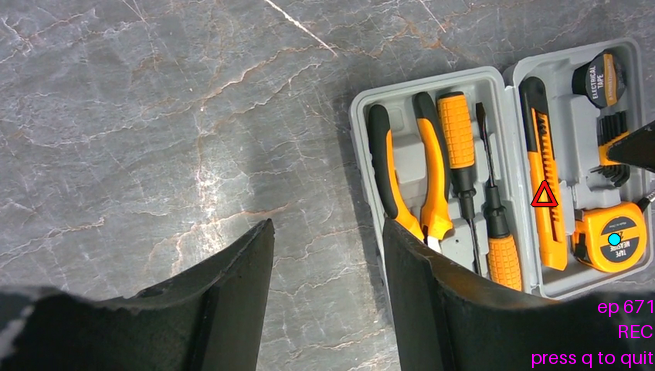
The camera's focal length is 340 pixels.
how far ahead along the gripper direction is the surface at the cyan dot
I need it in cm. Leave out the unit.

6.4

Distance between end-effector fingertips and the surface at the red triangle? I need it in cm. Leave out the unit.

20.8

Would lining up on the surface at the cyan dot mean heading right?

yep

